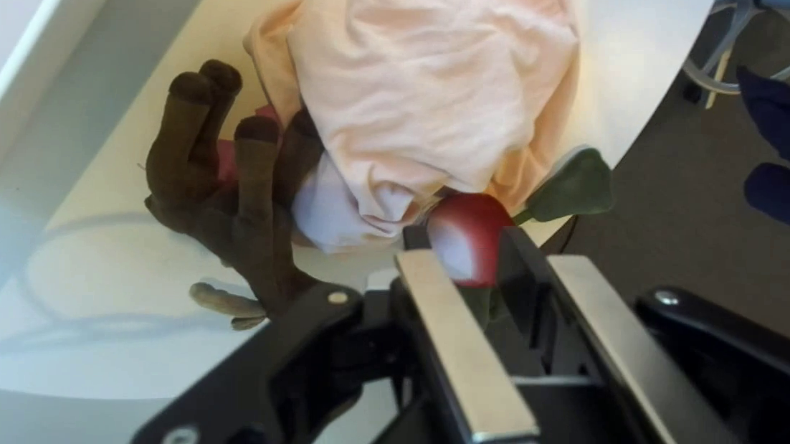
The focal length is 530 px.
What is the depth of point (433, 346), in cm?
9.3
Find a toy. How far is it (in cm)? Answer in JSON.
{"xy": [251, 194], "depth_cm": 32.7}
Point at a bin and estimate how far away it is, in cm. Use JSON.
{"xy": [10, 82], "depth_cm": 23.4}
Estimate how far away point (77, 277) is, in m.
0.447
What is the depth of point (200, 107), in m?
0.322
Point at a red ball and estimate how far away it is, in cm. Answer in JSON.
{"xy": [472, 236], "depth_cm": 44.0}
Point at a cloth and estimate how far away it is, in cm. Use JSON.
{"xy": [433, 64], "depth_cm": 32.9}
